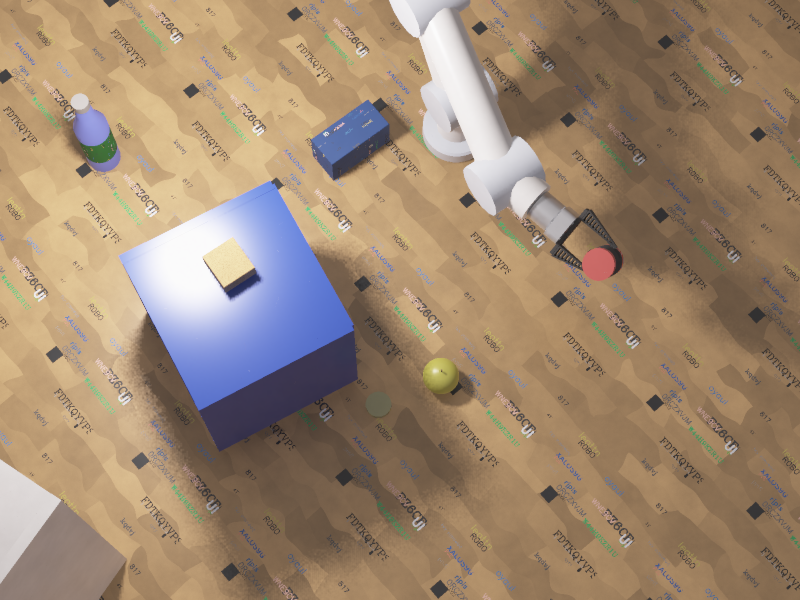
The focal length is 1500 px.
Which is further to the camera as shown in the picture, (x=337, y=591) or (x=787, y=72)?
(x=787, y=72)

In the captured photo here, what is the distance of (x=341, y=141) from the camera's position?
8.794 ft

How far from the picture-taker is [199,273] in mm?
2371

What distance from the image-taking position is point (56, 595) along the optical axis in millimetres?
2256

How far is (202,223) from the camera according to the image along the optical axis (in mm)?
2396

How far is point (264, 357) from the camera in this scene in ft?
7.64

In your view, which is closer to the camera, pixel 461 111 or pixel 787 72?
pixel 461 111

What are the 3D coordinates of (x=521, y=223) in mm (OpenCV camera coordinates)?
(220, -138, 2714)

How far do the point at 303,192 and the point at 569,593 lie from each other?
2.802 feet

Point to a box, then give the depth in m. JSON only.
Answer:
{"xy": [229, 264], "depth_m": 2.346}

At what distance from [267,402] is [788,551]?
91.2 cm

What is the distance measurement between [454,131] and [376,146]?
154mm

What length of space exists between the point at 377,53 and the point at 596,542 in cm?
99.0

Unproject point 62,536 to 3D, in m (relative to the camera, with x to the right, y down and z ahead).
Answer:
(-0.475, 0.333, 2.113)

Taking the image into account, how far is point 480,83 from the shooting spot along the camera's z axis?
96.23 inches

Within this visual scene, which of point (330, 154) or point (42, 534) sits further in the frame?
point (330, 154)

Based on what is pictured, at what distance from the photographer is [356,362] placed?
251.9 centimetres

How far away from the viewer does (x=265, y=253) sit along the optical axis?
7.814 ft
